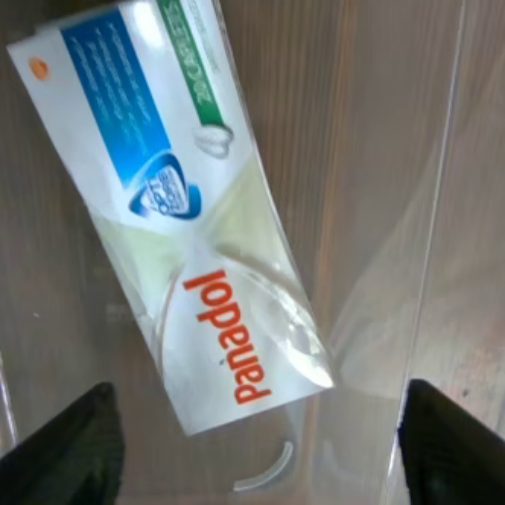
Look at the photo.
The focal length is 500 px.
1. Is the pointing axis of your fingers within 5.1 cm of the container seen at (432, 69)?
Nope.
2. Depth of the container seen at (432, 69) from the viewer?
15.5 cm.
